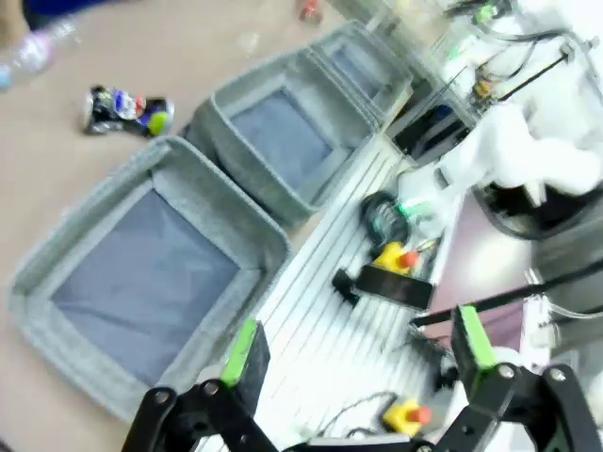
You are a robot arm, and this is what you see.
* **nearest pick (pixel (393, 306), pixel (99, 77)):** pixel (99, 77)
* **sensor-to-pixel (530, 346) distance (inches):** 38.9
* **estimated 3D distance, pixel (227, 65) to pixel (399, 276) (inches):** 21.3
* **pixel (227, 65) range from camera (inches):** 23.2
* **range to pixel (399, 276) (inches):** 27.0
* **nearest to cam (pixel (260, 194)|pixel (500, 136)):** pixel (260, 194)
